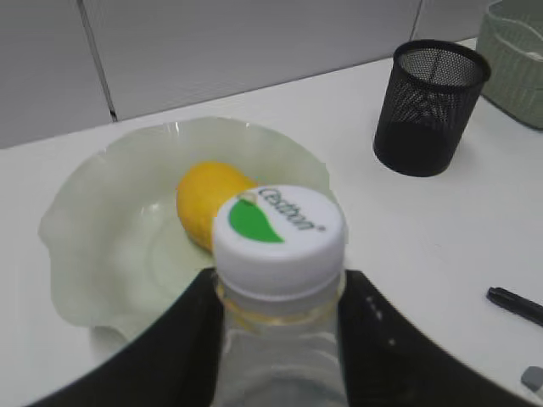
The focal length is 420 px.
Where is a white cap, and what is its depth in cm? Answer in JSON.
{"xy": [280, 233], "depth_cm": 8.9}
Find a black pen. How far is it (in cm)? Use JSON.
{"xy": [513, 303], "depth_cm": 30.2}
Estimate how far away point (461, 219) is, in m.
0.363
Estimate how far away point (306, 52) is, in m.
0.492
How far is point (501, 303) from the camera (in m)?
0.305
